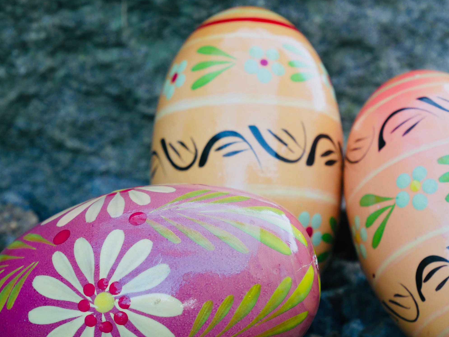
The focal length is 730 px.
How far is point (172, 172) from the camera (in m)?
0.163
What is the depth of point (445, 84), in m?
0.156
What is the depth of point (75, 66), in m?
0.205
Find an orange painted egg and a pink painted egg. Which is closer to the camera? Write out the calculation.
Orange painted egg: pixel (254, 119), depth ≈ 15.8 cm
Pink painted egg: pixel (146, 298), depth ≈ 12.2 cm
Comparison: 12.2 < 15.8
Closer to the camera: pink painted egg
